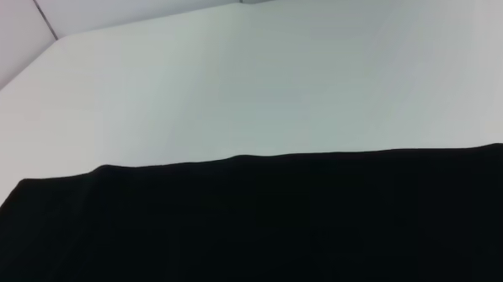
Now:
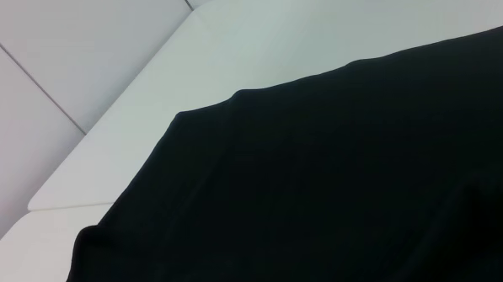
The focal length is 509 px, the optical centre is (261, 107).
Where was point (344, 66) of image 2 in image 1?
[227, 158]
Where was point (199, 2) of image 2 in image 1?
[65, 31]
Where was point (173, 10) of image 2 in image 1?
[31, 37]
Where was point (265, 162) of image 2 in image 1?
[125, 274]
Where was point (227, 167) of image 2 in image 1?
[75, 273]
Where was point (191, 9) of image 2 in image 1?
[55, 38]
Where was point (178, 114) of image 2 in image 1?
[22, 180]
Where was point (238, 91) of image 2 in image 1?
[101, 166]
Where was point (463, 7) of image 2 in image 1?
[353, 114]
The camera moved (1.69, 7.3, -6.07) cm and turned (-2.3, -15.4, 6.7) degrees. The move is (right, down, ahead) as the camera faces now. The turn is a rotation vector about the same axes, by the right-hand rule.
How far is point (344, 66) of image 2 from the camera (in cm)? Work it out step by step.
Same point in image 1: (227, 158)
Lens distortion: small
With the camera's turn undone = (227, 158) rotated by (2.3, 15.4, -6.7) degrees = (370, 134)
Disparity in y = 134 - 66 = 68 px
Pixels from centre = 134 - 107 = 27 px
Depth = (focal length * move down - pixels from centre * move ahead) / disparity = (509 * 7.3 - 27 * (-6.07)) / 68 = (3715.7 - (-163.89)) / 68 = 3879.59 / 68 = 57.1 cm
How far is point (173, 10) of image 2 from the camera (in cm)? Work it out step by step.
Same point in image 1: (31, 37)
Lens distortion: small
With the camera's turn undone = (31, 37) rotated by (2.3, 15.4, -6.7) degrees = (173, 40)
Disparity in y = 40 - 10 = 30 px
Pixels from centre = 40 - 107 = -67 px
Depth = (focal length * move down - pixels from centre * move ahead) / disparity = (509 * 7.3 - (-67) * (-6.07)) / 30 = (3715.7 - 406.69) / 30 = 3309.01 / 30 = 110.3 cm
